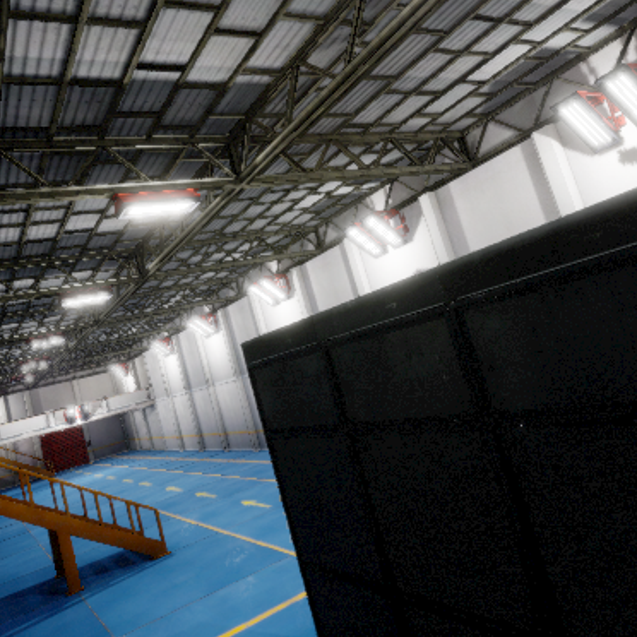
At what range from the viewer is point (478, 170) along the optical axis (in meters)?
15.9

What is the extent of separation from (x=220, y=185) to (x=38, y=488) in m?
36.9

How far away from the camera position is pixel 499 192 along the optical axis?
614 inches

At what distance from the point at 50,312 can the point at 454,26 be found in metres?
20.8

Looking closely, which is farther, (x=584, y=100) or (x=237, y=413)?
(x=237, y=413)

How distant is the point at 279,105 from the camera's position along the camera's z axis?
11.1 meters

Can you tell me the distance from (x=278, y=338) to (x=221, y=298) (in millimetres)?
20855

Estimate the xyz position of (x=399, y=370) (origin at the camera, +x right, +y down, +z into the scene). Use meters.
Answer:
(0.78, 0.51, 5.68)

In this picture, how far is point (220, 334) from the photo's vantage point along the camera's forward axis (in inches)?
1228

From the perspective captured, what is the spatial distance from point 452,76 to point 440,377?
9.35 meters

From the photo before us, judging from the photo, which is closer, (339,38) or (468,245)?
(339,38)

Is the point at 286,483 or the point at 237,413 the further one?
the point at 237,413

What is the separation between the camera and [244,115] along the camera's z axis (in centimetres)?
1085

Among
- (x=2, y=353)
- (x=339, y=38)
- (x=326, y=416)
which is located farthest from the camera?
(x=2, y=353)

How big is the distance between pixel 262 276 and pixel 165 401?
1910 cm

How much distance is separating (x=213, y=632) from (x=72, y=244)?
443 inches

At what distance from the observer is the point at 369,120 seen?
43.6 feet

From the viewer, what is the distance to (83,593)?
42.7ft

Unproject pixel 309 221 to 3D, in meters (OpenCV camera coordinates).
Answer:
(-0.46, -3.76, 21.07)

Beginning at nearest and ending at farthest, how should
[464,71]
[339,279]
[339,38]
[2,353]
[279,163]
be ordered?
[339,38] < [464,71] < [279,163] < [339,279] < [2,353]

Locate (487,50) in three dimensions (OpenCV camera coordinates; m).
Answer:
(3.40, -5.54, 11.60)

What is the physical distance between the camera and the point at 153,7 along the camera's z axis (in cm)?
705

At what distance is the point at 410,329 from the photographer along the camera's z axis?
545cm
